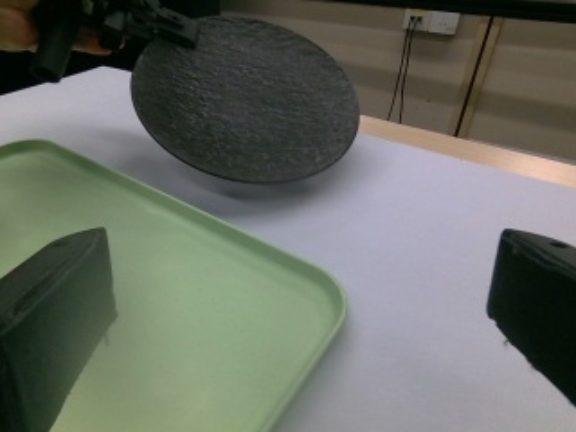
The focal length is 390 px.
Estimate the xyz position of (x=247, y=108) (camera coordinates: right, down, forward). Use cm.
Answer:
(-3.9, -10.1, 36.8)

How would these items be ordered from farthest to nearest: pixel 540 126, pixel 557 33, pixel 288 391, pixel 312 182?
pixel 540 126
pixel 557 33
pixel 312 182
pixel 288 391

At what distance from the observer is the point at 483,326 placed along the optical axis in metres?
0.241

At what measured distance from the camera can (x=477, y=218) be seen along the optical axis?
0.330 m

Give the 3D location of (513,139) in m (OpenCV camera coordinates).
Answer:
(0.794, -0.270, 1.426)

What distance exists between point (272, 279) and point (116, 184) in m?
0.178

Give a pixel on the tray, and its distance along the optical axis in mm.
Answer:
(279, 297), 246 mm

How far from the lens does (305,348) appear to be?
0.715ft

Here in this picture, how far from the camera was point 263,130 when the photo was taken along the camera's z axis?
0.361m

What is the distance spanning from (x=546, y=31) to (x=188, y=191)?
4.459ft

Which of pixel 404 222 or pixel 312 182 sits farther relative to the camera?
pixel 312 182

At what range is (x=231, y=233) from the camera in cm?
28.5

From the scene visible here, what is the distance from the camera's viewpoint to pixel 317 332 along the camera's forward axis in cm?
22.7

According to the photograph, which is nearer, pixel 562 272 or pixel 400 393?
pixel 562 272

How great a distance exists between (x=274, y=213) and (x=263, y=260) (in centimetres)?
6.2

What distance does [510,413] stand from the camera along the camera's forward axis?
19.9 centimetres

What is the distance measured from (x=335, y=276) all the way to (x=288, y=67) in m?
0.232

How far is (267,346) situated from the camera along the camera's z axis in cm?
21.8
